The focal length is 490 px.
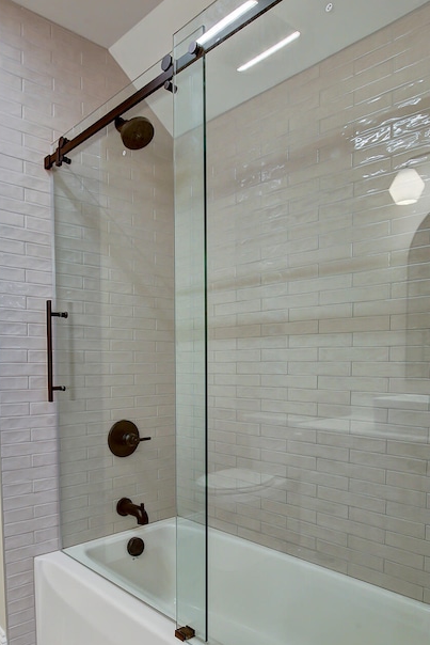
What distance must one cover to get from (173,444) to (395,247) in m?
1.23

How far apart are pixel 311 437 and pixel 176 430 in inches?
24.7

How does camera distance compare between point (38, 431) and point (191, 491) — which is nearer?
point (191, 491)

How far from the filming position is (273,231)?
224cm

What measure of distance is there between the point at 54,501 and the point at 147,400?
0.62 meters

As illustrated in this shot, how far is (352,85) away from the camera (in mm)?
2013

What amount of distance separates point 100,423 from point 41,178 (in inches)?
42.9

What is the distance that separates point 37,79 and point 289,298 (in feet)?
4.58

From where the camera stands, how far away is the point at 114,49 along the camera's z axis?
245cm

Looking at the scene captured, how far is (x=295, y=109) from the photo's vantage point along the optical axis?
86.2 inches

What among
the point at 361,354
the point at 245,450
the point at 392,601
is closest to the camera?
the point at 392,601

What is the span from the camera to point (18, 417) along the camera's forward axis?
194 cm

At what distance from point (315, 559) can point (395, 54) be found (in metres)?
1.90

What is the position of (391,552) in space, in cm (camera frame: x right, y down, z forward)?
(65, 85, 176)

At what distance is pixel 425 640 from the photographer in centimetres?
148

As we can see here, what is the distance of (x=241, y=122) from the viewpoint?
2346 millimetres

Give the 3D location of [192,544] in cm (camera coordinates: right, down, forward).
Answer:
(-7, 72, 151)

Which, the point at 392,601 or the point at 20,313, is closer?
the point at 392,601

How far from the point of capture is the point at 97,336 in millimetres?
2218

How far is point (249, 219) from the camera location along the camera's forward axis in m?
2.34

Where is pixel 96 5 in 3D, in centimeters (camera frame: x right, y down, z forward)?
(-49, -127, 218)

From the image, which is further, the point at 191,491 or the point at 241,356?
the point at 241,356

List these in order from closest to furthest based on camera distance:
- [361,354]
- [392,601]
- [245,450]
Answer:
[392,601]
[361,354]
[245,450]
